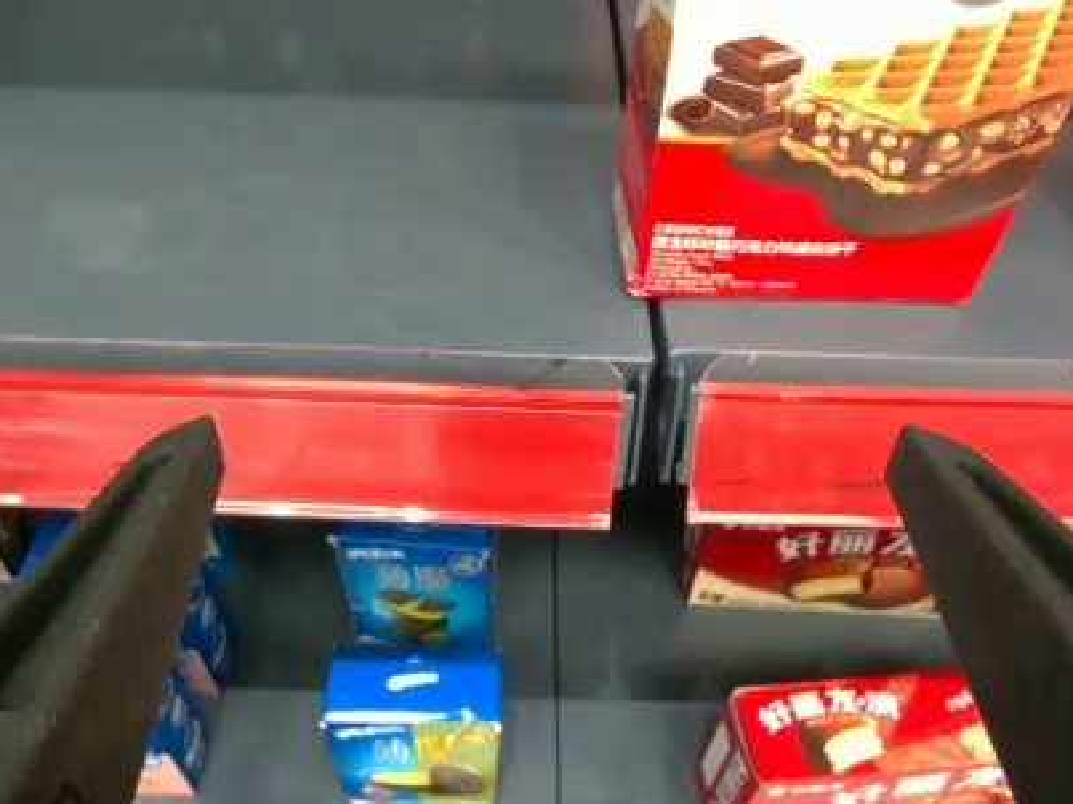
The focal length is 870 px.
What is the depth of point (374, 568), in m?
0.559
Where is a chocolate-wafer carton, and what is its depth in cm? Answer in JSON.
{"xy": [842, 121], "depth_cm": 20.8}
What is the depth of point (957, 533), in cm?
10.6
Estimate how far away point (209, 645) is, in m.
0.582
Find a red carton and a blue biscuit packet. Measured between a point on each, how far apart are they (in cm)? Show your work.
Red carton: pixel (842, 757), depth ~ 47.4 cm
Blue biscuit packet: pixel (416, 568), depth ~ 55.7 cm
Difference in the image plane ~ 26.0 cm
Depth difference = 55.7 - 47.4 = 8.3 cm
Distance = sqrt(difference in the image plane**2 + depth difference**2) = sqrt(26.0**2 + 8.3**2) = 27.3 cm
